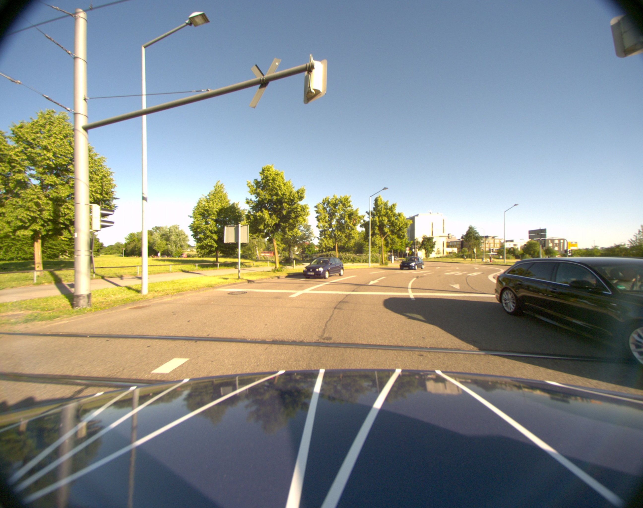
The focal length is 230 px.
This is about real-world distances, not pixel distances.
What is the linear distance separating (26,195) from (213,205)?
40.9 feet

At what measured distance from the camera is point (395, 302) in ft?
28.0

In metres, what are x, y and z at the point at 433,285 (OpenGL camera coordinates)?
(6.74, -1.73, -13.75)

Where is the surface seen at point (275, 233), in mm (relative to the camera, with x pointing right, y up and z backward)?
(-4508, 2243, -21483)

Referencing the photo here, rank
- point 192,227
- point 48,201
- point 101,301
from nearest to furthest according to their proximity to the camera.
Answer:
point 101,301, point 48,201, point 192,227

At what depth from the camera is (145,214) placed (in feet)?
28.8

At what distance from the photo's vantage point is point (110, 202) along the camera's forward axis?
1532cm

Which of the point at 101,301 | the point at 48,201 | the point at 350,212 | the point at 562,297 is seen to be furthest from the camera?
the point at 350,212

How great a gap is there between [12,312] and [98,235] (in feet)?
11.4

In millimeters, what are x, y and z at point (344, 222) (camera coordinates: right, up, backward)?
(2559, 4091, -26996)

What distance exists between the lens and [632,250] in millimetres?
42429

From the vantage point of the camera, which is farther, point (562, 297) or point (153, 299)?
point (153, 299)

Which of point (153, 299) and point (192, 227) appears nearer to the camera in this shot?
point (153, 299)

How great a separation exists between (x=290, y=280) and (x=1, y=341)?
11583 millimetres

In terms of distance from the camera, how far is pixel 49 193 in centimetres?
1267

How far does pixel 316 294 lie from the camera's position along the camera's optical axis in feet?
31.9

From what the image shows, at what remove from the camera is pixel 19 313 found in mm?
6705

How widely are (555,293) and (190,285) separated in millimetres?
13919

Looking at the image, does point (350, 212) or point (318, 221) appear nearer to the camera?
point (318, 221)

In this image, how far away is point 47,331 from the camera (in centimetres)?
522

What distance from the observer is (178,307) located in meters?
7.74

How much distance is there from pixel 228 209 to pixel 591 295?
77.0 ft

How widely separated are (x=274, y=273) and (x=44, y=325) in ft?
45.1
